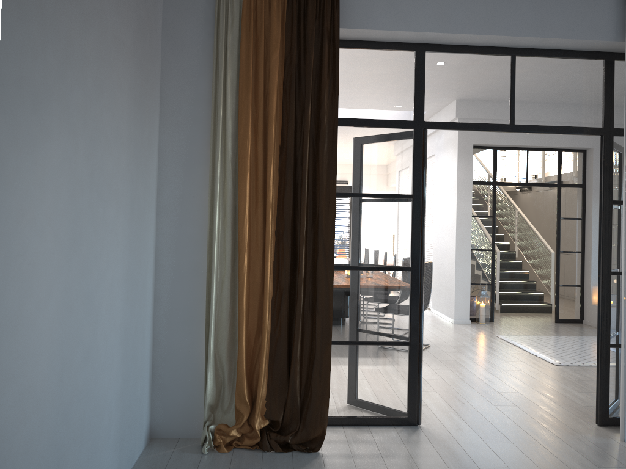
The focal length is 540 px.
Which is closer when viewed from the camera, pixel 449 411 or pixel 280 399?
pixel 280 399

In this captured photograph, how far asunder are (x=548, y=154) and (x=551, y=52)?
4.91m

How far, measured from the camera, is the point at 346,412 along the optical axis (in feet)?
12.4

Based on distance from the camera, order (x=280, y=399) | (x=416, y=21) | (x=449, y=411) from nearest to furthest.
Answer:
(x=280, y=399), (x=416, y=21), (x=449, y=411)

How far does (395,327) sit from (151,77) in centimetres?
231

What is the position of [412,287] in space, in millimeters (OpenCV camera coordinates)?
(702, 476, 3809)

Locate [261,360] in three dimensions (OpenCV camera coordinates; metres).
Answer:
(-0.32, 0.87, 3.36)

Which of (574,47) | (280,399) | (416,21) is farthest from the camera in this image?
(574,47)

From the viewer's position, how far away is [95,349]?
2.38m

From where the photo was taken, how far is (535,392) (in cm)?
468

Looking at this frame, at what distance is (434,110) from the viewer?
3.85 m

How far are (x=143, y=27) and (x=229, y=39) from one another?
0.62m

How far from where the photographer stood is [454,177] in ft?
27.0

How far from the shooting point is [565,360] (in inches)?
228

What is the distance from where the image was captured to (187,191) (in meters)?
3.51

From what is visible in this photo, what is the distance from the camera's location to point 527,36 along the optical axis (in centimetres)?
367

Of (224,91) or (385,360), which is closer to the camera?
(224,91)

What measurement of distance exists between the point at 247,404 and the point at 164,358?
619 mm

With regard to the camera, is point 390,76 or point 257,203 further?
point 390,76

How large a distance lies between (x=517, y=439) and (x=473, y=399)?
2.79ft

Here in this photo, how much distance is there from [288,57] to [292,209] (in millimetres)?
989

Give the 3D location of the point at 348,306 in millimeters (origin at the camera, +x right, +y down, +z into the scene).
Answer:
(250, 602, 3790)

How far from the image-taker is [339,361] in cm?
378
